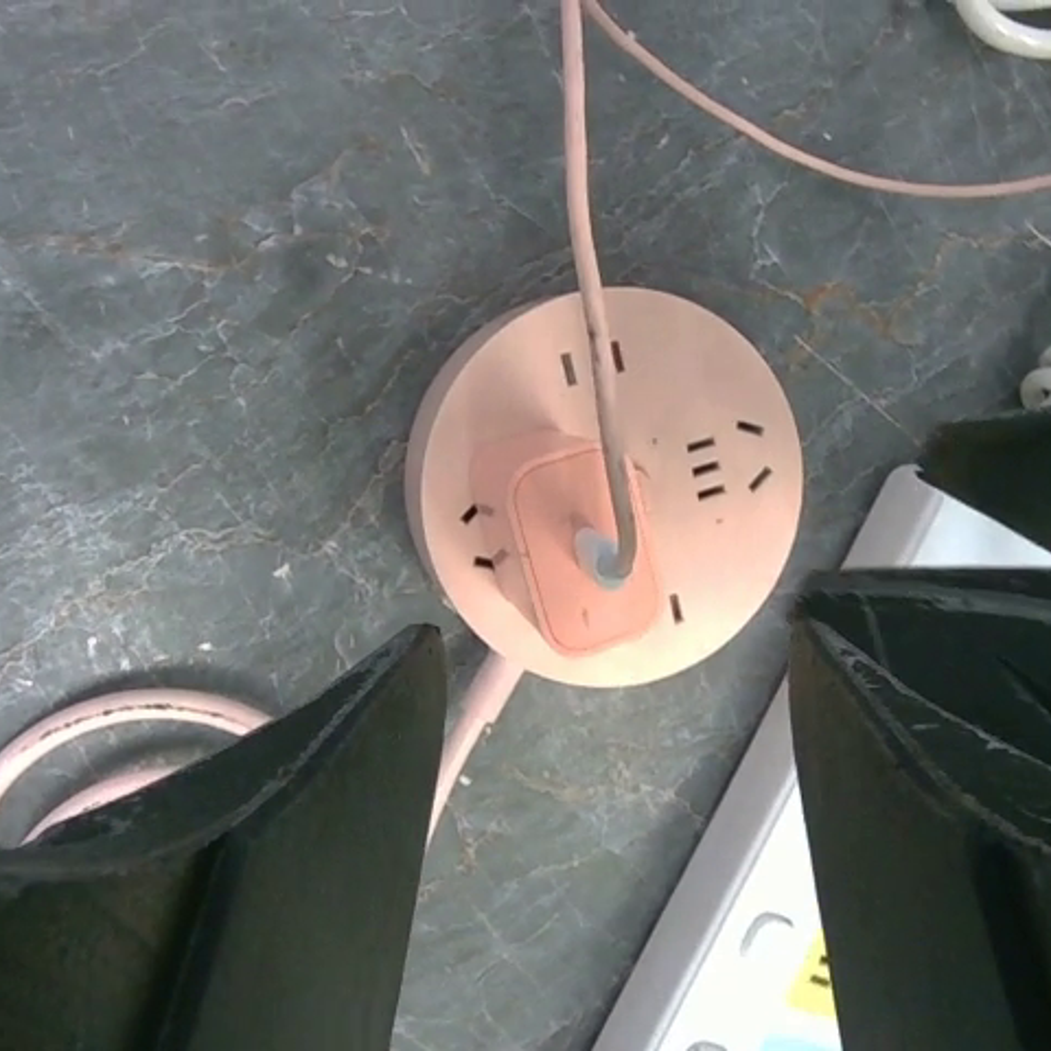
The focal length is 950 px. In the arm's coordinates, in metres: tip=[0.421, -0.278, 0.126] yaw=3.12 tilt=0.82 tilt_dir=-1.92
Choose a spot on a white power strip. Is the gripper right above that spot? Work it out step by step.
White power strip: pixel (730, 979)
Where the gripper would land: (514, 574)
Gap right in the image: about 0.063 m
Gap up in the image: about -0.124 m
Image right, in the arm's axes = (cos(yaw), sin(yaw)) = (cos(3.12), sin(3.12)) = (-1.000, 0.022)
Image up, in the arm's axes = (-sin(yaw), cos(yaw)) = (-0.022, -1.000)
Move = gap right * image right + gap up * image up = 0.063 * (-1.000, 0.022) + (-0.124) * (-0.022, -1.000) = (-0.060, 0.125) m
New position = tip + move = (0.421, -0.278) + (-0.060, 0.125) = (0.361, -0.153) m
Distance to move = sqrt((-0.060)^2 + 0.125^2) = 0.139 m
Lined up (within 0.02 m)? 0.139 >= 0.02, so no
